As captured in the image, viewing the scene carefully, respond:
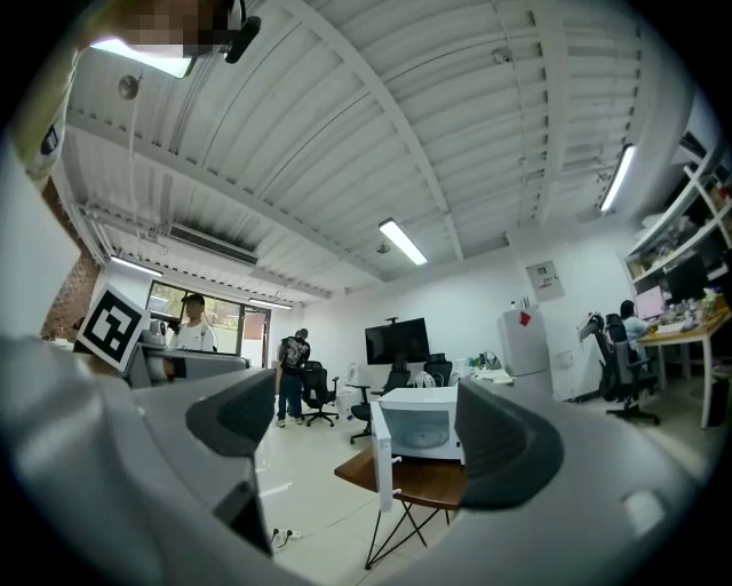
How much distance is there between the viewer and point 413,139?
124.3 centimetres

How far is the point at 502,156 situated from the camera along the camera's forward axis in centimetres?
136.8

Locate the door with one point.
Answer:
(381,452)

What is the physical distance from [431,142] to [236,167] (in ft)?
6.777

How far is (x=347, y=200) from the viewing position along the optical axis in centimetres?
202.6

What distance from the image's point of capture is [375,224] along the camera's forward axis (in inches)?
95.18

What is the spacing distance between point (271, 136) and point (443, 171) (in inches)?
71.18

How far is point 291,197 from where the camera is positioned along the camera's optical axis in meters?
1.902

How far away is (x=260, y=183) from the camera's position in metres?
1.651

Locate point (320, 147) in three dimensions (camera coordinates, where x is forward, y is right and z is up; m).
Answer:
(1.381, -0.435, 1.331)

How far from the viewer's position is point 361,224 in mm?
2410

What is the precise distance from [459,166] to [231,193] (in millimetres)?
2599

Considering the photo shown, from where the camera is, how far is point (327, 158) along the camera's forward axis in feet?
4.925

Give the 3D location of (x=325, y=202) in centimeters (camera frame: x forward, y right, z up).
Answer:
(201.7, -50.7, 104.0)

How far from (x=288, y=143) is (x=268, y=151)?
0.238m

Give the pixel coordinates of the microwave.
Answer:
(420, 426)
